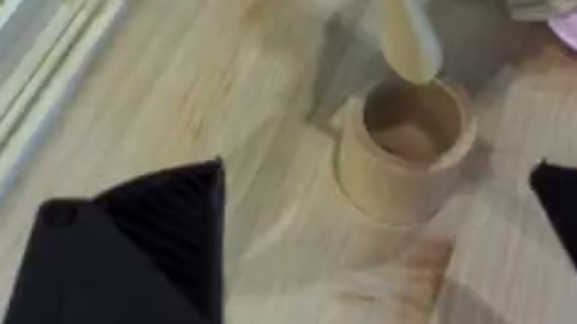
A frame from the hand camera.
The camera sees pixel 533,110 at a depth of thirty-eight centimetres.
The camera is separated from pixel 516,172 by thirty-six centimetres.
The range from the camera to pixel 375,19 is forty-one centimetres.
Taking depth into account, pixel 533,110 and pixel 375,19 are ten centimetres apart.
